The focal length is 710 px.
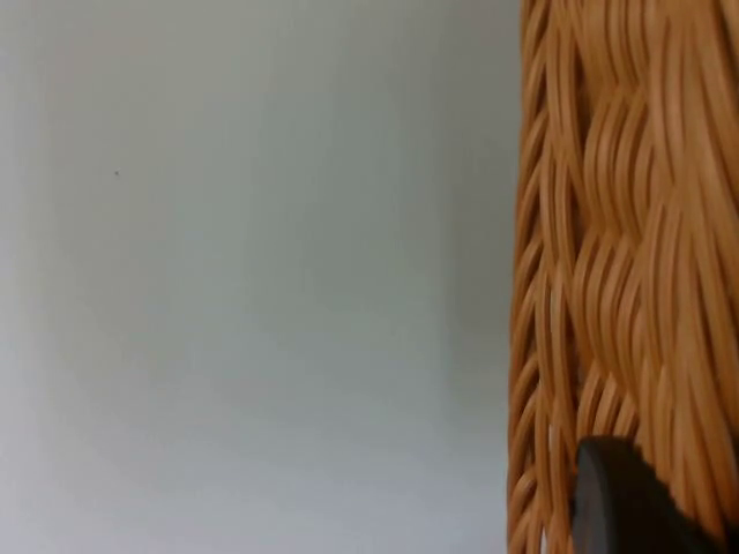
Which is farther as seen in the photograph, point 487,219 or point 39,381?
point 487,219

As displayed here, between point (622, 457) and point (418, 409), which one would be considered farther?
point (418, 409)

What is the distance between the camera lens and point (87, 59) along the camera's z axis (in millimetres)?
256

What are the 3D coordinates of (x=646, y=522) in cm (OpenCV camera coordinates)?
(3.3, 2.8, 8.6)

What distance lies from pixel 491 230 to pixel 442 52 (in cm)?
8.4

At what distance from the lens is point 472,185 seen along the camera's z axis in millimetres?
332

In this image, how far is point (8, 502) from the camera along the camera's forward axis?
0.254 meters

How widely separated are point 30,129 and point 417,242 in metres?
0.161

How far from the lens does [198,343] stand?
28.0cm

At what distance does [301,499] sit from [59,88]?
0.187 metres

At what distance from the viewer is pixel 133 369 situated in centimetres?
27.0

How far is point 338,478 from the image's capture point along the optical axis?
311 millimetres

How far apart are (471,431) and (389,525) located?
0.059m

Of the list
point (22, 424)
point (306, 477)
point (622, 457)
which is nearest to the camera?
point (622, 457)

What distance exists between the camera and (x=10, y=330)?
251 millimetres

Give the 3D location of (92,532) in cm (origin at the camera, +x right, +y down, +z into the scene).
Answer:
(-10.5, 9.1, 26.8)

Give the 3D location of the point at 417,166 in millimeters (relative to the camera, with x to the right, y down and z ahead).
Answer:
(20, -55, 318)

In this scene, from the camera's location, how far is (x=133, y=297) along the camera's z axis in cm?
26.8

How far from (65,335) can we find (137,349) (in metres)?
0.026

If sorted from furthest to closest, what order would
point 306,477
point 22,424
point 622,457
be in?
point 306,477 → point 22,424 → point 622,457

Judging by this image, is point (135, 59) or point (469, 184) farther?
point (469, 184)

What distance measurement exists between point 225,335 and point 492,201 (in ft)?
0.462

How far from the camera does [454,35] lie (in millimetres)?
322
